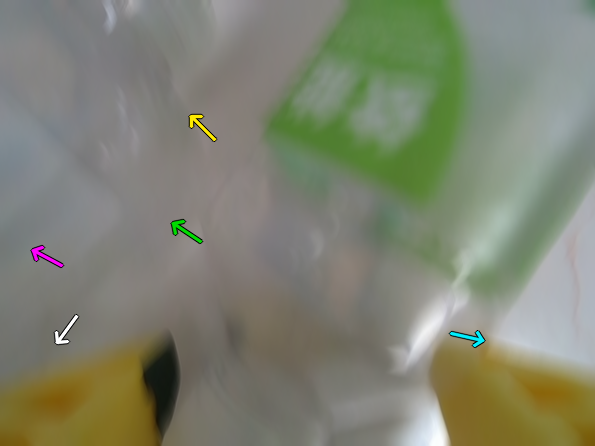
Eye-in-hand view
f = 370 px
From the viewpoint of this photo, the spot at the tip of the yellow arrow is 12 cm away.
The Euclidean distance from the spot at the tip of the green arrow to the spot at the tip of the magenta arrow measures 4 cm.
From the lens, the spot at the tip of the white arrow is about 10 cm away.
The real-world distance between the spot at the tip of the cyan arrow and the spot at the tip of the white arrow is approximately 12 cm.
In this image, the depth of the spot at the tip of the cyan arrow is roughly 11 cm.
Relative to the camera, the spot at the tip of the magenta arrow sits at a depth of 11 cm.
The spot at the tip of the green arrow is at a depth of 11 cm.
